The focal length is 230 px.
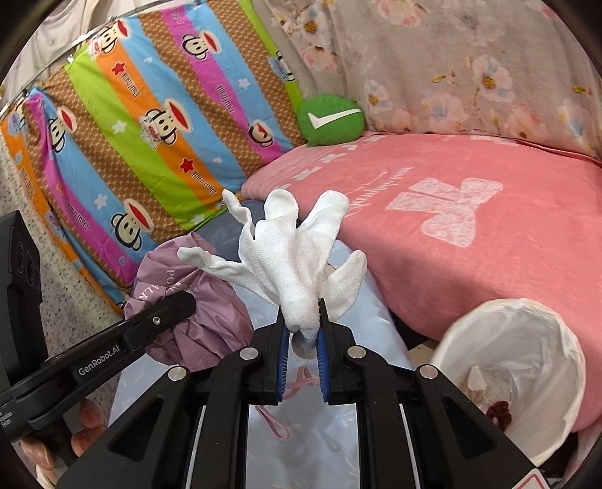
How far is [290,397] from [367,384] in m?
0.281

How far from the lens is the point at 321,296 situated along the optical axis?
0.111 metres

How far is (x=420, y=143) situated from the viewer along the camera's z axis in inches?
28.93

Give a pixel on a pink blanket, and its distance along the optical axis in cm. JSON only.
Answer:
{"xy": [452, 211], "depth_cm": 39.6}

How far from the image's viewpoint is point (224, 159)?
0.960m

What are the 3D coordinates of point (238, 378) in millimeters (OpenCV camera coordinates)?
(-21, 42, 67)

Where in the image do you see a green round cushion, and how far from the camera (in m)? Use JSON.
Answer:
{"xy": [331, 120], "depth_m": 1.043}

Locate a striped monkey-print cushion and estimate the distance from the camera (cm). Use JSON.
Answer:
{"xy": [132, 113], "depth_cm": 62.2}

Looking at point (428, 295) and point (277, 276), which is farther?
point (428, 295)

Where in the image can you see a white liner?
[527,361]

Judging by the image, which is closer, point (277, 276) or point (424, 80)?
point (277, 276)

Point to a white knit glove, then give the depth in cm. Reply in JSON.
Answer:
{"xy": [294, 256], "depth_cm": 11.6}

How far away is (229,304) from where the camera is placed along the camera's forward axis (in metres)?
0.166

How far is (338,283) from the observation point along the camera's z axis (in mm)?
114

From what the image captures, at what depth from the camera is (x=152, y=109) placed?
667 millimetres

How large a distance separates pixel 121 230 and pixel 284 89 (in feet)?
3.417

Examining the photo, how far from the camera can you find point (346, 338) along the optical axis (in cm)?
8.8

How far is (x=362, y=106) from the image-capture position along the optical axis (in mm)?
996

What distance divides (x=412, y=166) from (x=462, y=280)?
0.437m

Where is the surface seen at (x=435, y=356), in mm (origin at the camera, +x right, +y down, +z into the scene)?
(164, 127, 234)

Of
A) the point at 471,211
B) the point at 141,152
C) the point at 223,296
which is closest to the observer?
the point at 223,296

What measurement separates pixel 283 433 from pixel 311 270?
27.0 cm
